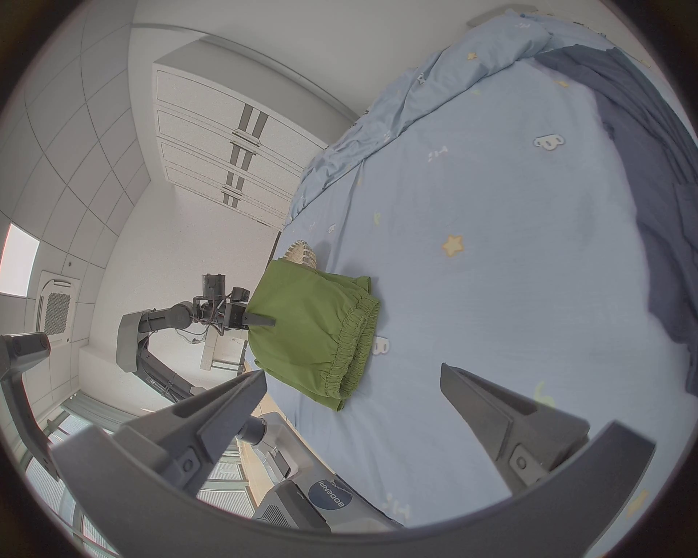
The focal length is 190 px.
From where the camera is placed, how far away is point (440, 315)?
0.792 feet

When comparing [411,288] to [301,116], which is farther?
[301,116]

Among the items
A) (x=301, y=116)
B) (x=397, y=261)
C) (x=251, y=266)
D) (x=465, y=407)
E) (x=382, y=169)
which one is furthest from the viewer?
(x=251, y=266)

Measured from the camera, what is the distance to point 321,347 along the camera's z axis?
0.319 m

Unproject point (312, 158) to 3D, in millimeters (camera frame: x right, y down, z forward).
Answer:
(-278, -936, 1290)

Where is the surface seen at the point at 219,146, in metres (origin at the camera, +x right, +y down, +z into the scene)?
(-1.090, -1.128, 1.195)

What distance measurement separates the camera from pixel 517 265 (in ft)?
0.579

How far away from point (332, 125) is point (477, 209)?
1483 millimetres

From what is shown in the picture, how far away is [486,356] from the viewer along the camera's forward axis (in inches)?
6.91

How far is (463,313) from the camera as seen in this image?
0.709 ft

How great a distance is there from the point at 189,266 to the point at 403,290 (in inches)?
134.32

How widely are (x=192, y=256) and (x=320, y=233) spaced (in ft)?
9.847

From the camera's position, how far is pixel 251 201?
75.64 inches

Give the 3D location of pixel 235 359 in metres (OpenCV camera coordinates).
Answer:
(-2.073, 1.474, 3.005)

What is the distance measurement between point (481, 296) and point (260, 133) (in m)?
1.620

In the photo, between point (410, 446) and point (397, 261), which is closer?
point (410, 446)

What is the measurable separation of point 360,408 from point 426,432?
0.414ft

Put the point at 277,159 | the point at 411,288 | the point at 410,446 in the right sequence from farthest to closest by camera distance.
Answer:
1. the point at 277,159
2. the point at 411,288
3. the point at 410,446

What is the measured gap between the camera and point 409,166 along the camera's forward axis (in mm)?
406

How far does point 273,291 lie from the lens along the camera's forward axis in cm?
37.9

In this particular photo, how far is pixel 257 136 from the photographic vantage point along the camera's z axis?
1106mm

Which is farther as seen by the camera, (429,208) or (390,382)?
(429,208)

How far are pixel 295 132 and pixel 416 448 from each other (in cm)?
159.0
